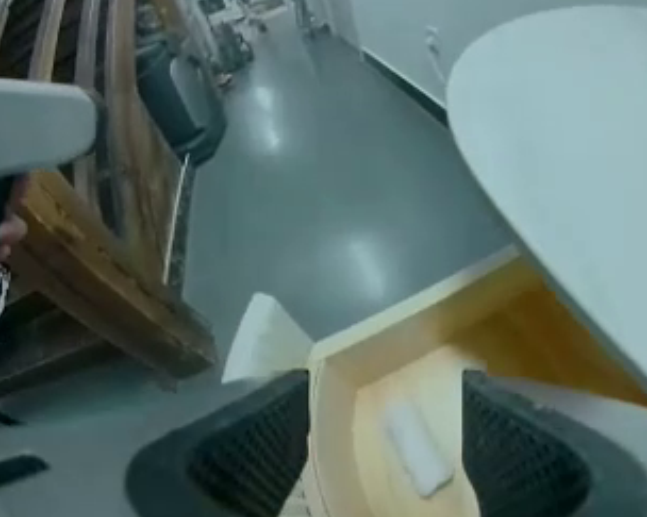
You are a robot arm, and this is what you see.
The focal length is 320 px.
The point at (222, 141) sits 195.6 centimeters from the camera.
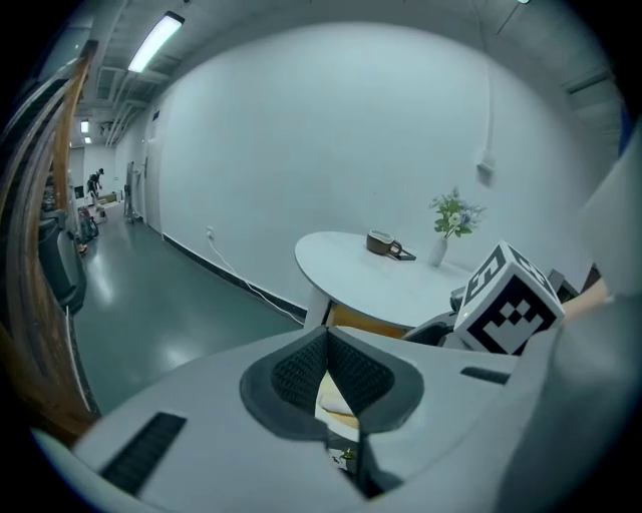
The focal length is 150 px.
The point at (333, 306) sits 41.6 centimeters from the camera.
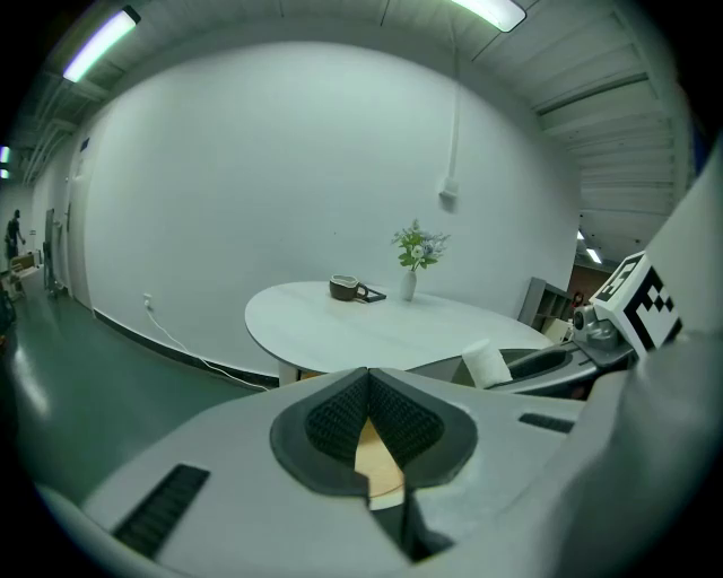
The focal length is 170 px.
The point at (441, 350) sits 36.4 centimeters from the camera.
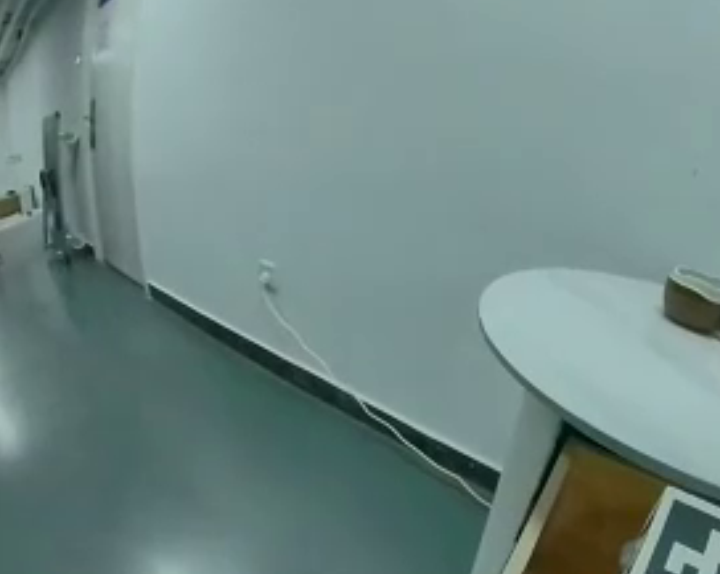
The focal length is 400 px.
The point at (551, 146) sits 77.0 centimeters from the camera.
